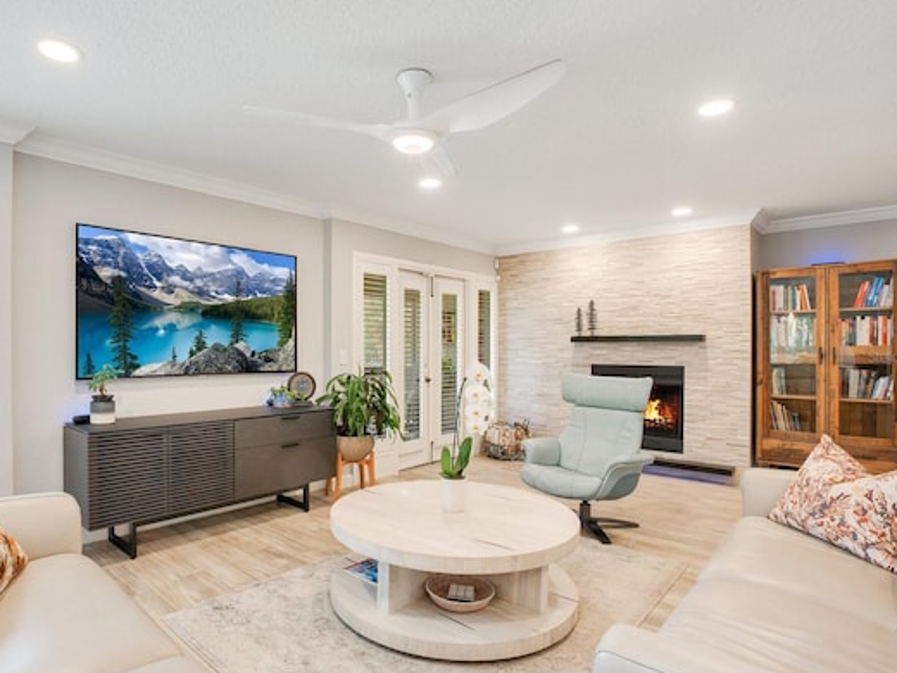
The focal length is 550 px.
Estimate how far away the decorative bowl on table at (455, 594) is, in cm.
241.6
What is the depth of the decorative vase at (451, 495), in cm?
264.6
